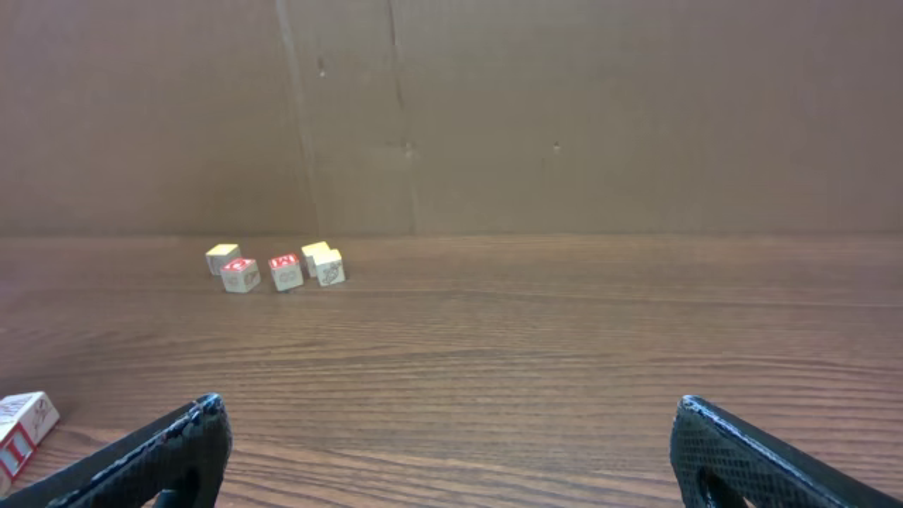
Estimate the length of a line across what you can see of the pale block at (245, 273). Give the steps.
Physical span ≈ 4.0 cm
Edge pixels: (224, 280), (259, 270)
Span in the image = √((259 − 224)² + (280 − 270)²) = 36 px
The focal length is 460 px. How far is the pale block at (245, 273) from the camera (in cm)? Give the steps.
Depth = focal length × physical span / span in the image = 460 × 4.0 / 36 = 51.1 cm
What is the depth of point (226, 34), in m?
0.583
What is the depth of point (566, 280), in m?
0.503
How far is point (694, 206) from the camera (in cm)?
56.8
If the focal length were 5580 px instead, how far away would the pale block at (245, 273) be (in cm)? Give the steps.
Depth = focal length × physical span / span in the image = 5580 × 4.0 / 36 = 620.0 cm
